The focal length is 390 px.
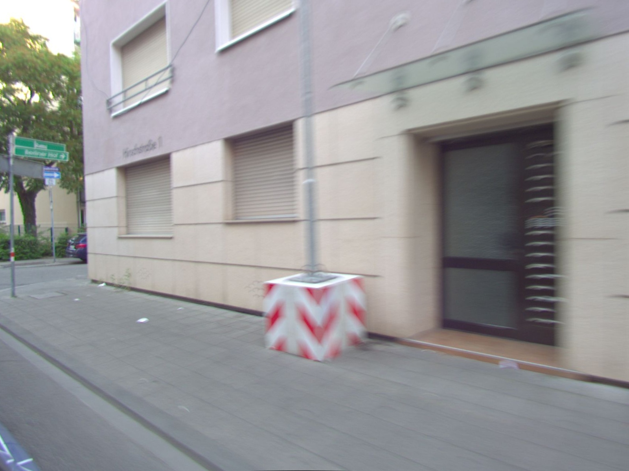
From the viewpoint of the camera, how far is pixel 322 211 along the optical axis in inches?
196

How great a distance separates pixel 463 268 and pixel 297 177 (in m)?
2.51

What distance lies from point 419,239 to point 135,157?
21.2 ft

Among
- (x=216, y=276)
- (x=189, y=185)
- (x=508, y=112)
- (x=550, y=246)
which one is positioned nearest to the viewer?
(x=508, y=112)

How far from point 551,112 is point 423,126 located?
1150 mm

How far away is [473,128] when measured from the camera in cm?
418

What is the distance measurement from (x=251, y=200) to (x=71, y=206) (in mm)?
27141

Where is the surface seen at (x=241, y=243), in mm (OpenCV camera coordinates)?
(-1144, 130, 6068)

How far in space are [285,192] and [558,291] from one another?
11.7ft

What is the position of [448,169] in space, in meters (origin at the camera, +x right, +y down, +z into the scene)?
(1.56, -0.75, 4.63)

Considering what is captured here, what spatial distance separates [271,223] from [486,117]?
3029mm

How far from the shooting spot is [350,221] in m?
4.77

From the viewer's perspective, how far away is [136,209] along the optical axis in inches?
345

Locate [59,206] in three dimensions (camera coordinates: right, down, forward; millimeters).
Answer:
(-18586, -2060, 28055)

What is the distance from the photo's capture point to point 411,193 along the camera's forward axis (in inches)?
169

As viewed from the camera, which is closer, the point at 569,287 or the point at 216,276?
the point at 569,287

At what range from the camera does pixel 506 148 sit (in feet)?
13.4

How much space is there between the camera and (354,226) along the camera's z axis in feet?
15.5

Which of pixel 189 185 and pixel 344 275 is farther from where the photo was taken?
pixel 189 185

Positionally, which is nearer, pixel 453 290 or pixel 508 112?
pixel 508 112

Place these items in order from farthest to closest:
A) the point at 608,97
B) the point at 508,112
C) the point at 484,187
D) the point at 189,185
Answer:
1. the point at 189,185
2. the point at 484,187
3. the point at 508,112
4. the point at 608,97

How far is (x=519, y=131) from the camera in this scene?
413 cm

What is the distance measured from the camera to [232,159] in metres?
6.48
